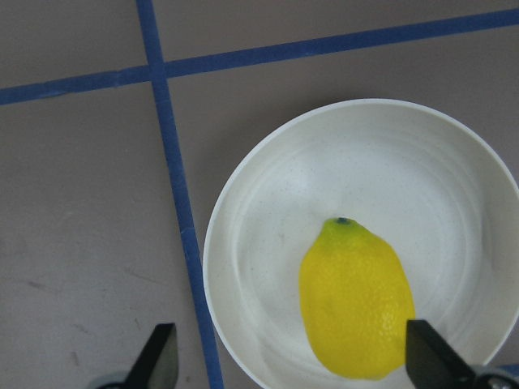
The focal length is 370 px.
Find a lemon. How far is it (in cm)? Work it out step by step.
Location: (355, 297)
Opposite edges: (300, 301), (411, 295)
Apparent size = sqrt((411 - 300)^2 + (301 - 295)^2) = 111 px
Real size: about 5.9 cm
Depth = focal length * real size / apparent size = 370 * 5.9 / 111 = 19.7 cm
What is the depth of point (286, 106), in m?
0.235
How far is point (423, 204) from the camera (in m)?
0.241
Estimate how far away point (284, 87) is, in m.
0.233
